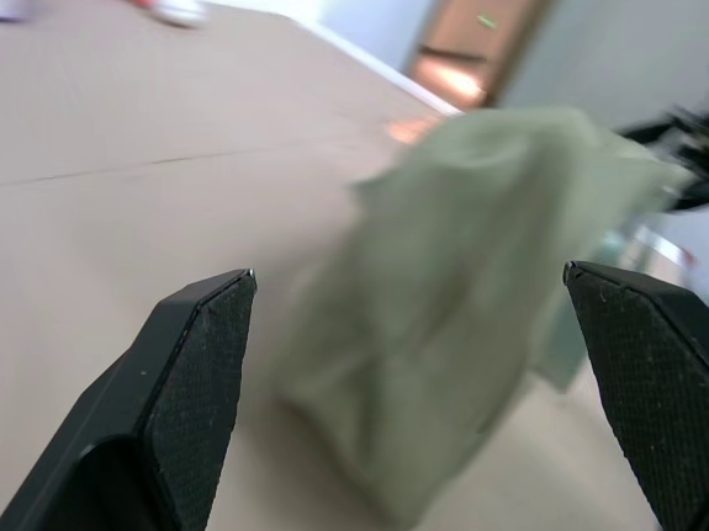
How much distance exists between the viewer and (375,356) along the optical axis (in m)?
0.183

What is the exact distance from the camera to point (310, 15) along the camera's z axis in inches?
35.44

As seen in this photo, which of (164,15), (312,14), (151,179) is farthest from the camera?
(312,14)

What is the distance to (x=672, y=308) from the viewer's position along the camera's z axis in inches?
2.78

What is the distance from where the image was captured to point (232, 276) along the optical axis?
96mm

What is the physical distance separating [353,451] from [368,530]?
30 mm

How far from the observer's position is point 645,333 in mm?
73

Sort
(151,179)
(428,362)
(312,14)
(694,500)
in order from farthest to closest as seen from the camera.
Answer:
(312,14) → (151,179) → (428,362) → (694,500)

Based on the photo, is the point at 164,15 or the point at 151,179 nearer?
the point at 151,179

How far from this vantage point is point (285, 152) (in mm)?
432

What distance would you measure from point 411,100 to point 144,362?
74.0 cm

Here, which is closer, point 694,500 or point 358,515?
point 694,500

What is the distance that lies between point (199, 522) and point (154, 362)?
0.98 inches

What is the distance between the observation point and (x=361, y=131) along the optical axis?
0.553 metres

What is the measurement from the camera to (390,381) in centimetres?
18.1

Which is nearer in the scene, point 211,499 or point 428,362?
point 211,499

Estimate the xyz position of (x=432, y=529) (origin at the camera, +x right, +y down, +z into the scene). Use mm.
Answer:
(32, 107, 196)

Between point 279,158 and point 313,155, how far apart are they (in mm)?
43

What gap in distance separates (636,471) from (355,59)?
2.711 feet

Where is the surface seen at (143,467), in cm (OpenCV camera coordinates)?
(-2.6, 2.5, 6.0)

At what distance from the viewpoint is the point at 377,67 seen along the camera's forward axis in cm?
82.9

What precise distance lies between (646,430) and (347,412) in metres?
0.132

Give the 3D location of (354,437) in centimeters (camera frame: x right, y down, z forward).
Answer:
(0.0, 6.8, 19.1)
